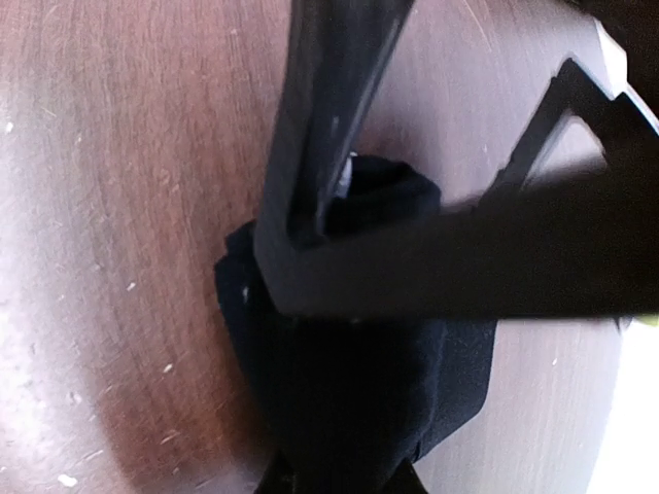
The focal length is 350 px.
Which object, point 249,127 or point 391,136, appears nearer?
point 249,127

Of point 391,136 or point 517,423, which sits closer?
point 391,136

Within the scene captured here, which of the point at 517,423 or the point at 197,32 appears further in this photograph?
the point at 517,423

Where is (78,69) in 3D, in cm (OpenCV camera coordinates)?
(-6.2, -4.3, 6.1)

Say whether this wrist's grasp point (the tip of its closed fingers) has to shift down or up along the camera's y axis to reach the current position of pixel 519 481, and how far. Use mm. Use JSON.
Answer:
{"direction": "down", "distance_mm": 124}

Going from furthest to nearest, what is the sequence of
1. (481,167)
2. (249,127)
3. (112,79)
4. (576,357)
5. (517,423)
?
1. (576,357)
2. (517,423)
3. (481,167)
4. (249,127)
5. (112,79)

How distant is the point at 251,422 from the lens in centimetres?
8.9

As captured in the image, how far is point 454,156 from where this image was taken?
13.0 cm

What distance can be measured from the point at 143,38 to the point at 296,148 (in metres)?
0.064

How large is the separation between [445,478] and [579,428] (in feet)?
0.832

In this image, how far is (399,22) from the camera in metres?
0.036

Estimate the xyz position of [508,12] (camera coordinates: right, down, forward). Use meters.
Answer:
(0.106, -0.141, 0.162)

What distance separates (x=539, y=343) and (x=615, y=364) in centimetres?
31.1

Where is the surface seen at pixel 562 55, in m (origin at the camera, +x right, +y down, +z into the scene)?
(0.183, -0.152, 0.210)

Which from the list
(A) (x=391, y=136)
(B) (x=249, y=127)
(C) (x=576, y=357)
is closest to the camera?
(B) (x=249, y=127)

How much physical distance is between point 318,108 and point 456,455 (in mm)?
170

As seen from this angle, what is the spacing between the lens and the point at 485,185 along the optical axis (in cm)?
14.2

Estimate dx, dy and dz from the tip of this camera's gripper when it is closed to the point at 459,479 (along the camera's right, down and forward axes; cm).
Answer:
(6.5, 7.0, 5.6)

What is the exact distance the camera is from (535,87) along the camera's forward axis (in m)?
0.175

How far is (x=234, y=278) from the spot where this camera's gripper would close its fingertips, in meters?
0.054

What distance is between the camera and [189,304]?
8.0 centimetres

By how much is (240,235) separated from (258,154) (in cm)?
2.2

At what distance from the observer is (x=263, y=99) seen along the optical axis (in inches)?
3.47

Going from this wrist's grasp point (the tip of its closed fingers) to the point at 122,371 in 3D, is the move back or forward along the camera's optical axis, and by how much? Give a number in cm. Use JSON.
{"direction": "back", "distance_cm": 2.1}

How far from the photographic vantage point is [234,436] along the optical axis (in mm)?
86

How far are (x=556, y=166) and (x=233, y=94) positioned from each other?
7.88 inches

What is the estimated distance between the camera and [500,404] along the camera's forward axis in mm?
162
